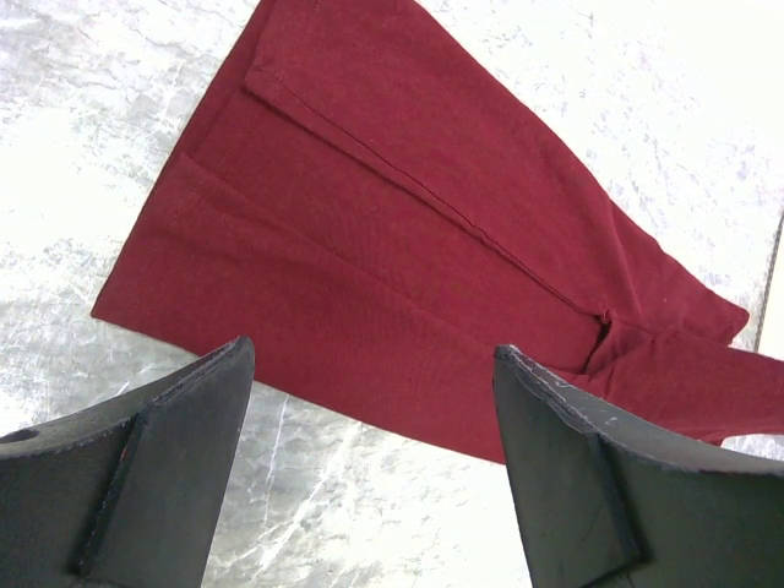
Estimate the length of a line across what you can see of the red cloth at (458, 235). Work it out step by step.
Actual size ≈ 26.4 cm
Edge pixels: (366, 420), (523, 105)
Size in pixels = √((523 - 366)² + (420 - 105)²) = 352 px
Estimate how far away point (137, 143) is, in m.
0.23
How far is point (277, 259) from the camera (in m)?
0.27
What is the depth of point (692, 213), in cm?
54.3
